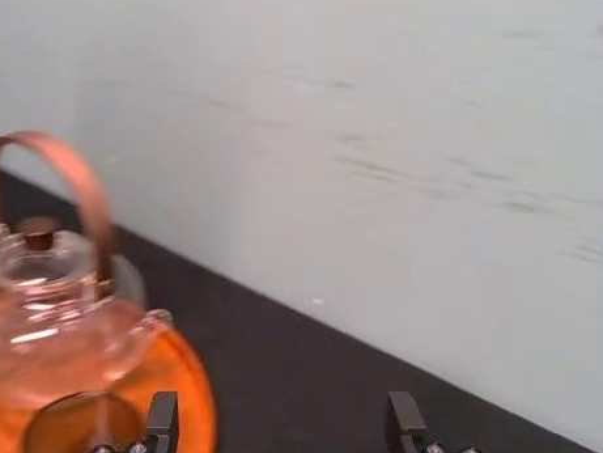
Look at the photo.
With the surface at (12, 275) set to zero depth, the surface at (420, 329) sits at 11.7cm.
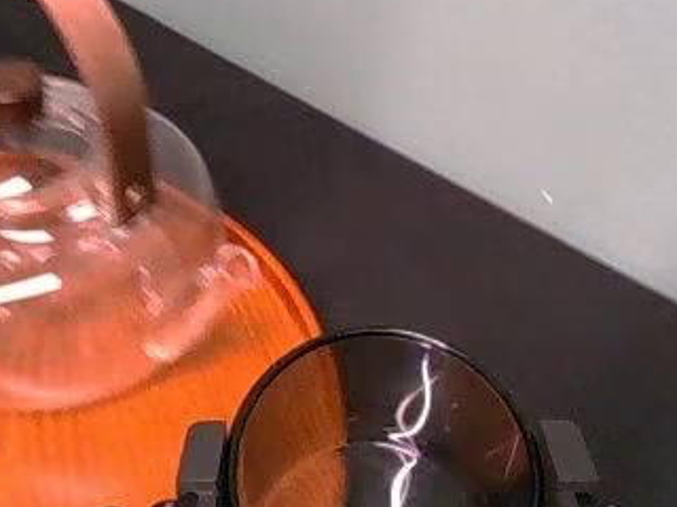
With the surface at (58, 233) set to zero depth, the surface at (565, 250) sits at 12.8cm.
